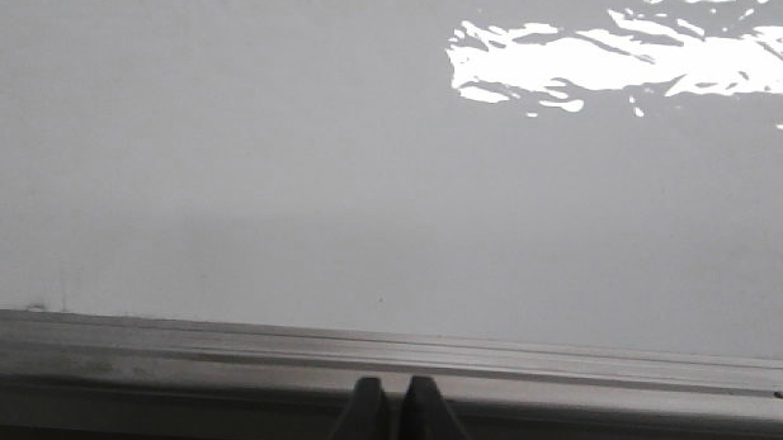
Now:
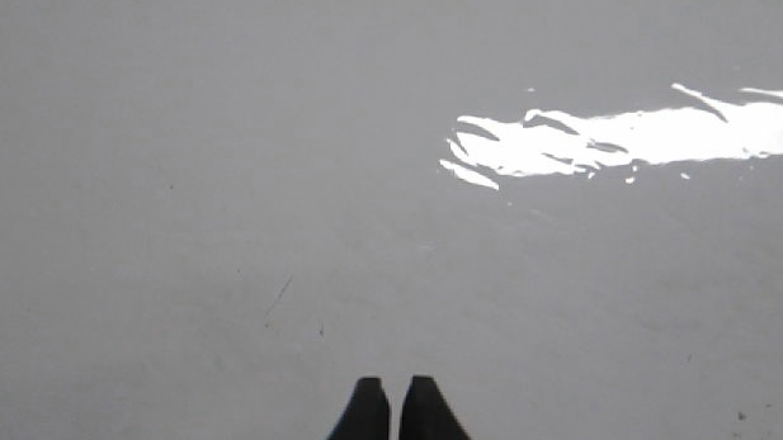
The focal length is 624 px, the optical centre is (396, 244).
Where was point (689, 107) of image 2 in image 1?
out of view
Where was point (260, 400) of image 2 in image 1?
[264, 35]
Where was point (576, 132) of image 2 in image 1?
out of view
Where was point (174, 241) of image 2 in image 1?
out of view
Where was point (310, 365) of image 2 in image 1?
[319, 5]
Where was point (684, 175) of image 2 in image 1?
out of view
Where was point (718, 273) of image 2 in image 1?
out of view
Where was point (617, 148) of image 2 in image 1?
out of view
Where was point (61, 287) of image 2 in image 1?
out of view
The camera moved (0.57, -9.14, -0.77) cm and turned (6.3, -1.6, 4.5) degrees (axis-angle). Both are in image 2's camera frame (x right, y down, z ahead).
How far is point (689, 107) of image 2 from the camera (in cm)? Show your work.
Same point in image 1: out of view, so can't triangulate
Estimated depth ≈ 22.6 cm
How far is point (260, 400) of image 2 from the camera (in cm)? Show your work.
Same point in image 1: (264, 35)
Lens distortion: small
Corrected for the turn = (264, 35) rotated by (-6.3, 1.6, -4.5) degrees = (273, 120)
Parallax in y = 120 - 400 = -280 px
Pixels from centre = 120 - 244 = -124 px
Depth = (focal length * move down - pixels from centre * move ahead) / parallax = (624 * (-9.14) - (-124) * (-0.77)) / (-280) = (-5703.36 - 95.48) / (-280) = -5798.84 / (-280) = 20.7 cm
